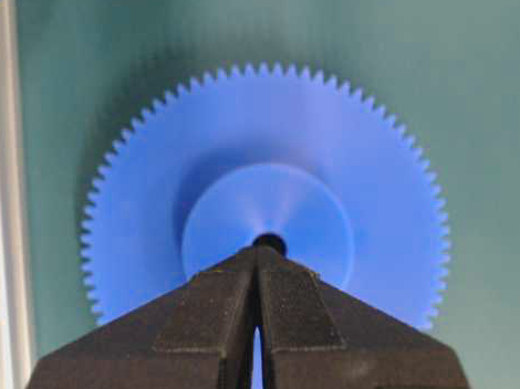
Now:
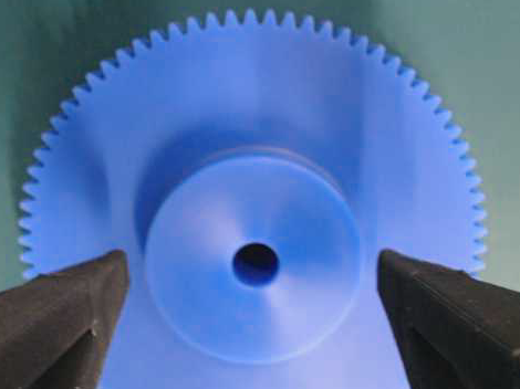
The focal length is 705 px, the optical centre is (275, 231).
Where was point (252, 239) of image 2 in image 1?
[268, 229]
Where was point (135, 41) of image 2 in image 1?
[179, 87]
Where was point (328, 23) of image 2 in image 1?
[320, 74]
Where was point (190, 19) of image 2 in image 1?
[220, 71]
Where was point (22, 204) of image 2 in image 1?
[87, 210]
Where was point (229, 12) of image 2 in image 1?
[248, 66]
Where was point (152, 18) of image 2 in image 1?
[190, 77]
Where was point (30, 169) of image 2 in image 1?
[95, 182]
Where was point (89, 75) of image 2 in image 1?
[144, 111]
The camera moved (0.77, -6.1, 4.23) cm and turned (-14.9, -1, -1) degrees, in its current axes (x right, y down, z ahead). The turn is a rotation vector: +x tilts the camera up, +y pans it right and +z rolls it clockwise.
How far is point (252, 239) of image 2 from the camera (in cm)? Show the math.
Same point in image 1: (268, 229)
Lens distortion: small
With the camera's turn undone = (268, 229) rotated by (14.9, 1, 1) degrees = (282, 41)
Shift in y = 41 − 239 = -198 px
Pixels from centre = 41 − 231 = -190 px
Depth = (focal length × move down − pixels from centre × move ahead) / shift = (705 × (-6.1) − (-190) × 4.23) / (-198) = (-4300.5 − (-803.7)) / (-198) = -3496.8 / (-198) = 17.7 cm
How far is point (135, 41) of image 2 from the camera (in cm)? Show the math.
Same point in image 1: (179, 87)
Lens distortion: small
With the camera's turn undone = (179, 87) rotated by (14.9, 1, 1) degrees = (188, -121)
Shift in y = -121 − 41 = -162 px
Pixels from centre = -121 − 231 = -352 px
Depth = (focal length × move down − pixels from centre × move ahead) / shift = (705 × (-6.1) − (-352) × 4.23) / (-162) = (-4300.5 − (-1488.96)) / (-162) = -2811.54 / (-162) = 17.4 cm
